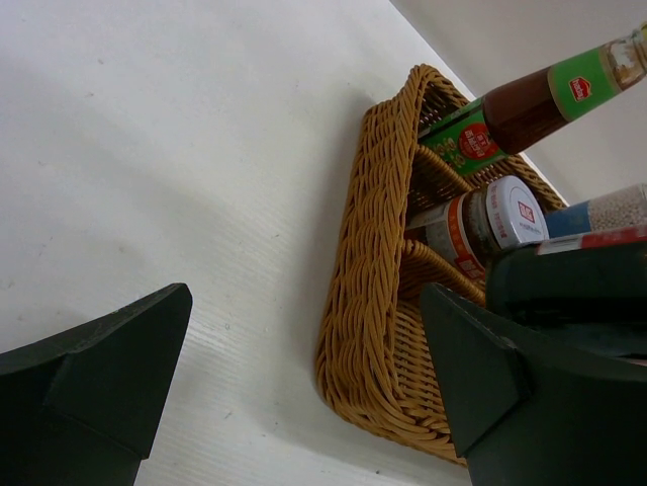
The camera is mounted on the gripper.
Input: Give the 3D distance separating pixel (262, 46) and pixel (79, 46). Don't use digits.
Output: One hundred thirty-four millimetres
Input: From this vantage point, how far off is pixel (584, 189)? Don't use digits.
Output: Six hundred fifty-eight millimetres
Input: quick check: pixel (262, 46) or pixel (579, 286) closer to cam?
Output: Pixel (579, 286)
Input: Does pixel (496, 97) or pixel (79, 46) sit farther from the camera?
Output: Pixel (496, 97)
